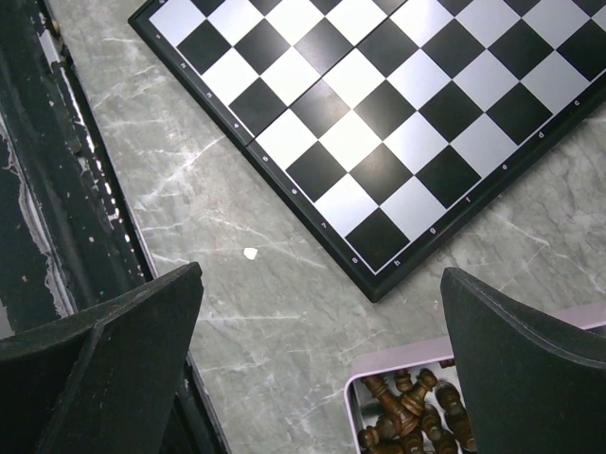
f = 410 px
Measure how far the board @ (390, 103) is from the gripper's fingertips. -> approx 0.174 metres
